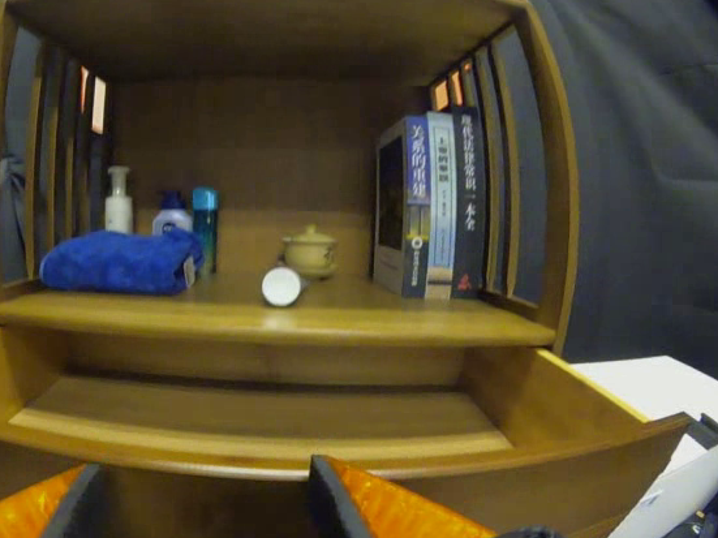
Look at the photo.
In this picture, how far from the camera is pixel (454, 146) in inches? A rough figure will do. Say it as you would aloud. Twenty inches
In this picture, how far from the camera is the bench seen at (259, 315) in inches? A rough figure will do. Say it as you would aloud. Fifteen inches
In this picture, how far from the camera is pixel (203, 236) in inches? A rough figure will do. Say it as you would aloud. Twenty-four inches
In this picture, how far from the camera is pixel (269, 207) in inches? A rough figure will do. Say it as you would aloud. Twenty-six inches
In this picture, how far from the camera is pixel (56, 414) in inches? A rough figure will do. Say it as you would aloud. Twelve inches
